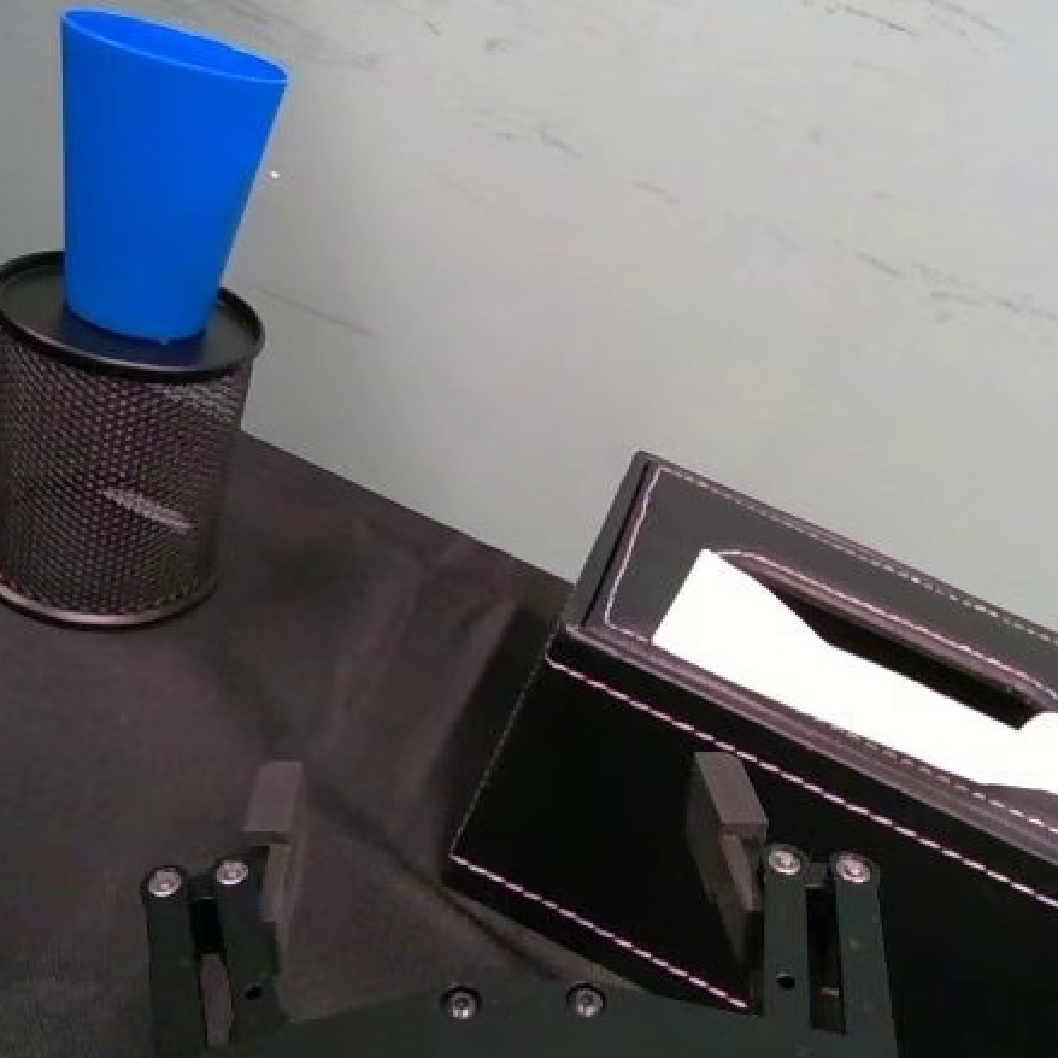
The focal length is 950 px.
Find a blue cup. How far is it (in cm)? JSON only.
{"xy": [169, 107], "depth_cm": 24.5}
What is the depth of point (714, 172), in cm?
62.6
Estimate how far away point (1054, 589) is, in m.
0.670
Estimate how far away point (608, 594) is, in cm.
24.8
